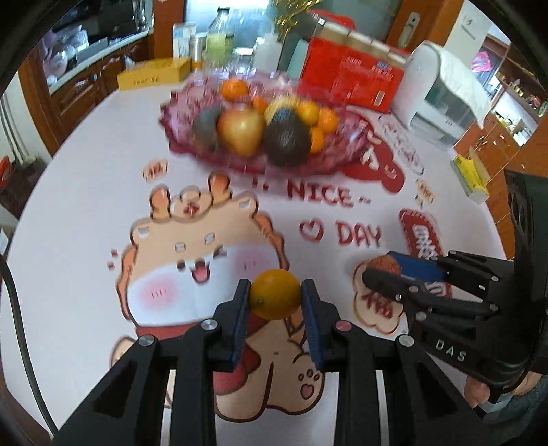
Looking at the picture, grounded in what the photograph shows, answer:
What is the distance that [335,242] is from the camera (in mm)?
236

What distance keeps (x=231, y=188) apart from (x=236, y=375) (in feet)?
0.66

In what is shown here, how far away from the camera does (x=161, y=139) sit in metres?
0.27

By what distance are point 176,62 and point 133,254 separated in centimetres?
46.9

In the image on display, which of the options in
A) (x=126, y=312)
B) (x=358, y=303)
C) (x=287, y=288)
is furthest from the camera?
(x=358, y=303)

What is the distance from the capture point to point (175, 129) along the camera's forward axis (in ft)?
0.65

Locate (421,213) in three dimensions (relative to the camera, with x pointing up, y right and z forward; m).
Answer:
(0.033, 0.258, 0.298)

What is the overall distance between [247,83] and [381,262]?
346mm

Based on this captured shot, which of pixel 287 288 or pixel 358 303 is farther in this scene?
pixel 358 303

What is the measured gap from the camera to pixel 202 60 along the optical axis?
394 mm

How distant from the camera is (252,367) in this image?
159 mm

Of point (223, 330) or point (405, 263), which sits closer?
point (223, 330)

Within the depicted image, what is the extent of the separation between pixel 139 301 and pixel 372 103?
627mm

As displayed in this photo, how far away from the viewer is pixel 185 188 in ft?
0.77

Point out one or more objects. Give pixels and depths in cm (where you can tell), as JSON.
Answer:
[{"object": "cartoon tablecloth", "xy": [85, 205]}, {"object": "small orange", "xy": [274, 294], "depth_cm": 11.3}]

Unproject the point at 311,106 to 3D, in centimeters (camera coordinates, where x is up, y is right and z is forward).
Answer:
(16.6, 5.2, 23.8)

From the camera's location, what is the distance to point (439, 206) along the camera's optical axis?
0.33 metres

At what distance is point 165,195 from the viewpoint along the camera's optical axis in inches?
8.87
